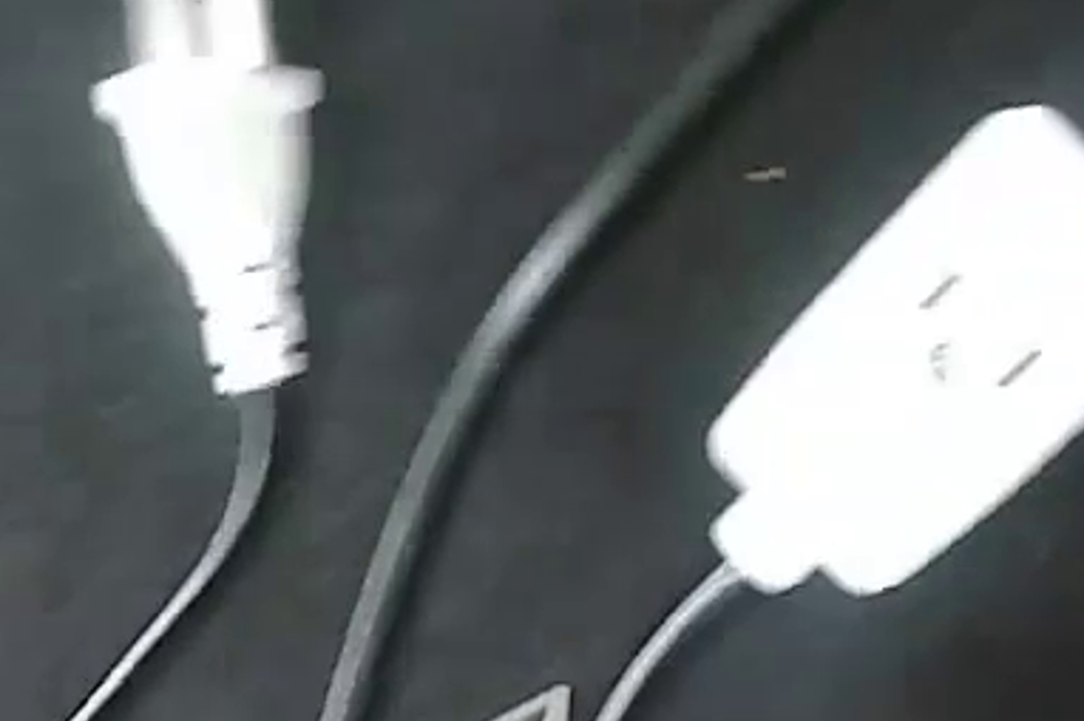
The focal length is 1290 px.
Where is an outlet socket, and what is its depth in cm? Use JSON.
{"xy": [963, 344], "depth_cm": 14.2}
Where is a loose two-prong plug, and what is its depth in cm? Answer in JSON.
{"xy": [211, 117], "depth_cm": 15.9}
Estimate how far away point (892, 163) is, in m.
0.162
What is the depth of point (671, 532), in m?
0.168
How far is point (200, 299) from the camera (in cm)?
17.8
